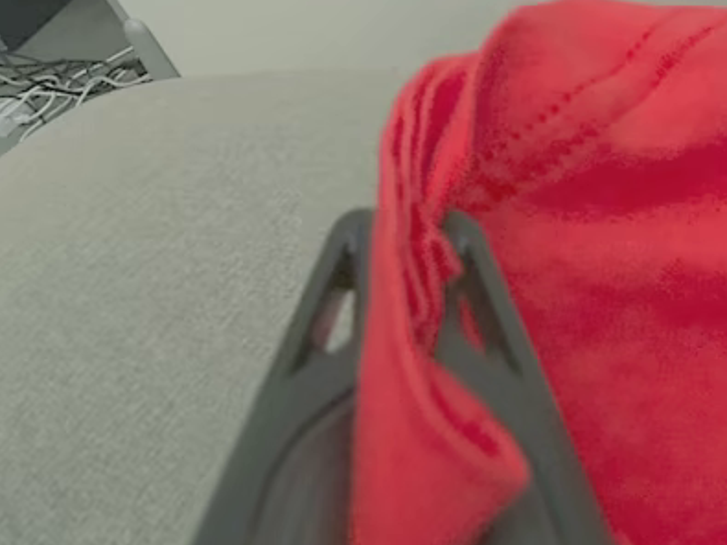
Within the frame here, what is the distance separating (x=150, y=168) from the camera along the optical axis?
47.1 centimetres

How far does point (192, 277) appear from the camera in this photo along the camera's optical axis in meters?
0.361

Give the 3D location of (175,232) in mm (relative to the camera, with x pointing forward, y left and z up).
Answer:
(398, 81, 18)

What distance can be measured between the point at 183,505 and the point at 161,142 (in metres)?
0.270

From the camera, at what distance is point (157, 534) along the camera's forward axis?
0.266 meters

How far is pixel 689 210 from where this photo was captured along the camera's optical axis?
0.449 ft

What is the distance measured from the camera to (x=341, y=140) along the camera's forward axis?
404mm

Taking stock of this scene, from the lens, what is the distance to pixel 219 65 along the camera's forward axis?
106.7cm

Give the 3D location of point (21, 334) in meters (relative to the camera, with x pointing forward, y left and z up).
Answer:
(0.389, 0.142, -0.025)

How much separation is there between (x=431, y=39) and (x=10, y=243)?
0.461 metres

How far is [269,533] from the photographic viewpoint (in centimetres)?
7.1

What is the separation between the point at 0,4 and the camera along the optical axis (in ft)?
6.639

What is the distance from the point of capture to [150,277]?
37.6 cm

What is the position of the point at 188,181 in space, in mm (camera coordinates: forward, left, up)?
(434, 83, 45)
